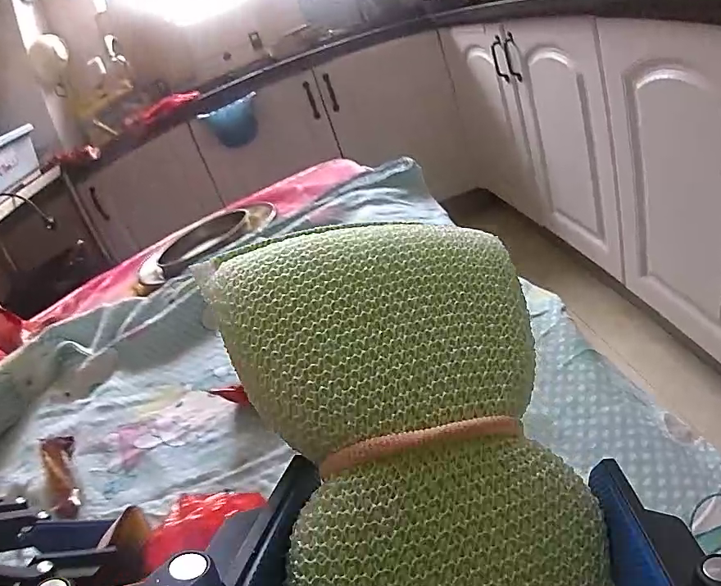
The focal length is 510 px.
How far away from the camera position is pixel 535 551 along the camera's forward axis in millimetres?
83

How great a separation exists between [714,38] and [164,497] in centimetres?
77.6

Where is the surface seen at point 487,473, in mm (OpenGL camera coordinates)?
(25, -36, -92)

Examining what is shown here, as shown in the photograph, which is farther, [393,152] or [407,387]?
[393,152]

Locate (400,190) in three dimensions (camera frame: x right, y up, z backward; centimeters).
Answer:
(4.3, 11.7, -56.9)

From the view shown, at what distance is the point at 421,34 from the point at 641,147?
96.6cm

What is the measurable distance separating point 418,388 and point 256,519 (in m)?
0.044

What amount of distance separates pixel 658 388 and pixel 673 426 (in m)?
0.786

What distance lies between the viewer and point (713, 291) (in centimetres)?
69.9

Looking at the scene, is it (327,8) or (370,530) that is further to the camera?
(327,8)

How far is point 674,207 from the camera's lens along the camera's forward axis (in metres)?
0.734

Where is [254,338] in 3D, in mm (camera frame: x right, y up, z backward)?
(-25, -10, -116)

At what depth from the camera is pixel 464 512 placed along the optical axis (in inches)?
3.44

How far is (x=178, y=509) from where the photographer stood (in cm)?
19.4

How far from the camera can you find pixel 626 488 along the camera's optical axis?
0.294 feet

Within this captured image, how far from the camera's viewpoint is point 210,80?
6.260 feet

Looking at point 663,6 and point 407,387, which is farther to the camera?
point 663,6

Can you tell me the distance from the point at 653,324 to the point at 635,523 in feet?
3.598

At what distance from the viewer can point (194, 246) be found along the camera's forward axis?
2.205 ft

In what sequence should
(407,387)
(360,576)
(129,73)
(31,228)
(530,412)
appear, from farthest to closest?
(129,73)
(31,228)
(530,412)
(407,387)
(360,576)

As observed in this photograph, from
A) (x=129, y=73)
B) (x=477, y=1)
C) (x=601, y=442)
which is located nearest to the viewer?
(x=601, y=442)

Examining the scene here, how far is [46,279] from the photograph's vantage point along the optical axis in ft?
4.301

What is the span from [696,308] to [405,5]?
1656 millimetres
